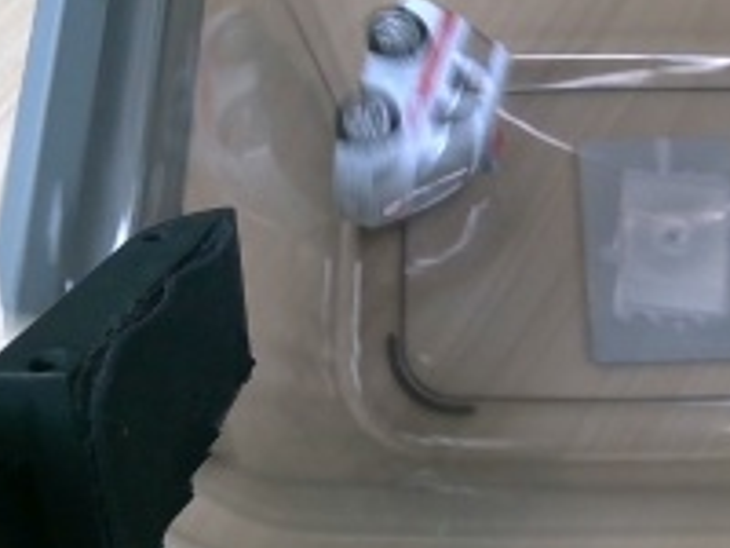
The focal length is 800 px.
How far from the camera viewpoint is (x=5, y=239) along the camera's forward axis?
0.465 feet

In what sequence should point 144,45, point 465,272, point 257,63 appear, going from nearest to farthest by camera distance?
point 144,45, point 257,63, point 465,272

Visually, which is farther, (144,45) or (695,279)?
(695,279)

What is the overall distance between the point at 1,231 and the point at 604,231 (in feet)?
0.543

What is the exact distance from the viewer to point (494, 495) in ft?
0.743

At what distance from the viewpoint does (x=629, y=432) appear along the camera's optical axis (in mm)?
225

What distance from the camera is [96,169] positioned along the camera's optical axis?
12.9cm

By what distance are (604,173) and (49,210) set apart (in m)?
0.165

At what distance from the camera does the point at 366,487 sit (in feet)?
0.761

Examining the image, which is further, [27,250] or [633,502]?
[633,502]

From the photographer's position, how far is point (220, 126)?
16.1cm

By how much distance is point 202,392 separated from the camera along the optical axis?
90mm

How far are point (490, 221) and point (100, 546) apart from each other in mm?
187

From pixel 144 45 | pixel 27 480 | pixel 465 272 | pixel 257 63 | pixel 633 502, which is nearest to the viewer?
pixel 27 480

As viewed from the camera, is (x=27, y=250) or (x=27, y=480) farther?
(x=27, y=250)

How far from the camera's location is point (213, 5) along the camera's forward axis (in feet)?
0.505

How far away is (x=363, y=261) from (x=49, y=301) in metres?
0.120

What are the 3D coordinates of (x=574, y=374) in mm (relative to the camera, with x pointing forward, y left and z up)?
(231, -62, -30)

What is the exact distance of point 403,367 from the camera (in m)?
0.238

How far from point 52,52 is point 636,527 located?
186mm

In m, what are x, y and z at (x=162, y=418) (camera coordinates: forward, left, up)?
(0.082, 0.019, -0.014)

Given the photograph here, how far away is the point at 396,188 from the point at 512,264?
0.052 meters

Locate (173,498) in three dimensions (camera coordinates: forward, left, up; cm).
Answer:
(8.4, 1.9, -2.2)
